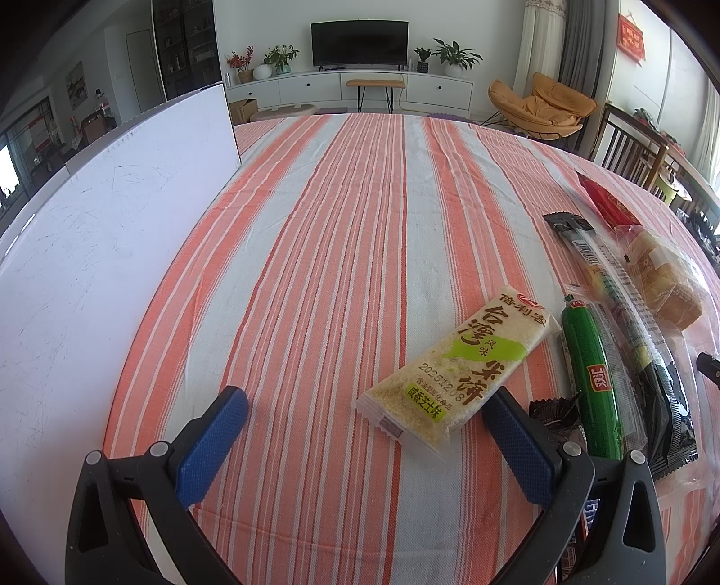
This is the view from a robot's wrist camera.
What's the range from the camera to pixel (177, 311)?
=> Around 5.5 in.
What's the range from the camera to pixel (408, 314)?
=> Around 5.5 in.
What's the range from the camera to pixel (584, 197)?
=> Around 9.2 in.
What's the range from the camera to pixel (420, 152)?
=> Around 10.2 in.
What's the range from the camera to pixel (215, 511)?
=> Around 3.2 in.
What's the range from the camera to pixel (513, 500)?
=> Around 3.3 in.
